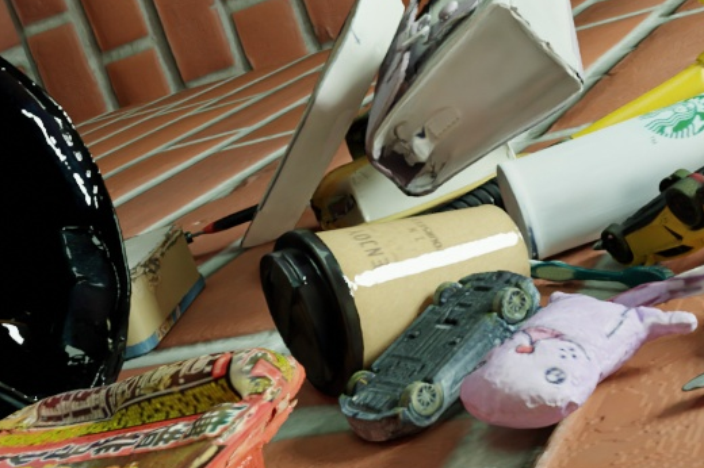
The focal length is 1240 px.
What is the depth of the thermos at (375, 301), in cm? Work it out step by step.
Edges: (287, 348), (505, 211)
True size across the view ≈ 14.2 cm
Size in pixels = √((505 − 287)² + (348 − 211)²) = 257 px
Distance from the camera = focal length × true size / size in pixels = 1240 × 14.2 / 257 = 68.5 cm
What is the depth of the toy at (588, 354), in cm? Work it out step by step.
Edges: (462, 402), (696, 317)
True size across the view ≈ 11.2 cm
Size in pixels = √((696 − 462)² + (402 − 317)²) = 249 px
Distance from the camera = focal length × true size / size in pixels = 1240 × 11.2 / 249 = 55.8 cm
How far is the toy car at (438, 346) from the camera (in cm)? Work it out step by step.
Edges: (520, 274), (358, 437)
True size across the view ≈ 11.4 cm
Size in pixels = √((520 − 358)² + (437 − 274)²) = 230 px
Distance from the camera = focal length × true size / size in pixels = 1240 × 11.4 / 230 = 61.5 cm
